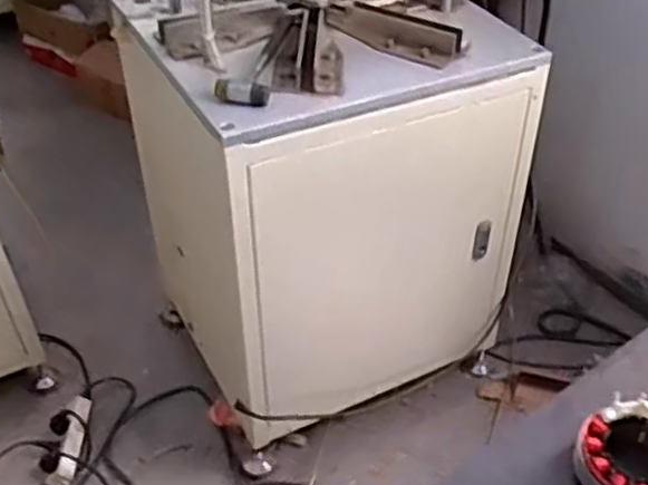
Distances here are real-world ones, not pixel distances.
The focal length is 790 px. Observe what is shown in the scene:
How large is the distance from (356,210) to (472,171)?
212 mm

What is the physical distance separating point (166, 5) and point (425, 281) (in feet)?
2.076

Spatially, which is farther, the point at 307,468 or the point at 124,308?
the point at 124,308

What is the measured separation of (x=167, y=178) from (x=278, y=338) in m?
0.346

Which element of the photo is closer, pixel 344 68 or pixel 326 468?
pixel 344 68

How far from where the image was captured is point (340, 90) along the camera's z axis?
1.099 meters

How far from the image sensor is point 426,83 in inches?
44.71

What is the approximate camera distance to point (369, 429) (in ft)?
5.082

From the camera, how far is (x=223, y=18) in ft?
4.074

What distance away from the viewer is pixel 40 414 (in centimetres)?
162.0

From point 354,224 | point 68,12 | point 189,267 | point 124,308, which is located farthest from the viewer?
point 68,12

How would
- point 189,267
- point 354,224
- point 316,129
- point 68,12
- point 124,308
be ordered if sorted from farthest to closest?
point 68,12, point 124,308, point 189,267, point 354,224, point 316,129

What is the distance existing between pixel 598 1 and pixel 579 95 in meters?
0.214

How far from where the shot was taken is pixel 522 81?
1.210m

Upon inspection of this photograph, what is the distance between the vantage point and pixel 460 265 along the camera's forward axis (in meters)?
1.400

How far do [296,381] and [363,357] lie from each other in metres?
0.134

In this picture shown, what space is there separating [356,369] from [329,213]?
383 millimetres

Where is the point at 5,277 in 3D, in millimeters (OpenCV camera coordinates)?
(-573, 63, 1473)

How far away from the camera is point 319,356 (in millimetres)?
1381

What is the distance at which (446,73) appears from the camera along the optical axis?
3.812 ft

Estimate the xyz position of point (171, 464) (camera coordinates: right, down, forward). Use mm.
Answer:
(-283, 414, 1487)

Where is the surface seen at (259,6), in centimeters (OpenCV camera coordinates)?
(-9.9, -36.6, 124.8)

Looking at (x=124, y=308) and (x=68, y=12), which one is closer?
(x=124, y=308)
